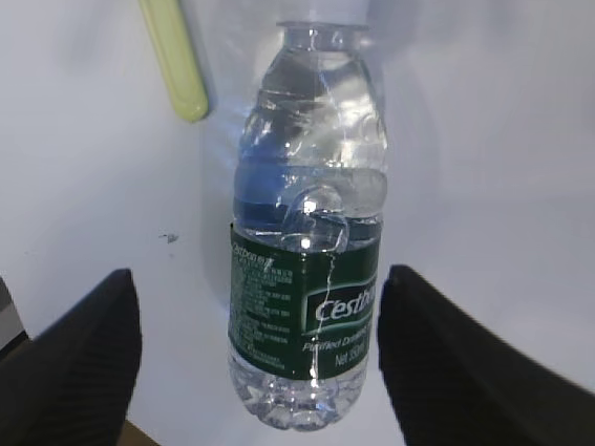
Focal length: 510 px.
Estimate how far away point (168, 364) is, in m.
0.269
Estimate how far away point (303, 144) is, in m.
0.181
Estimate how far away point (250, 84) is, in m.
0.222
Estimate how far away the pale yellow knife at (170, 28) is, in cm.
20.1
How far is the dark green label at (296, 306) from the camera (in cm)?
20.4
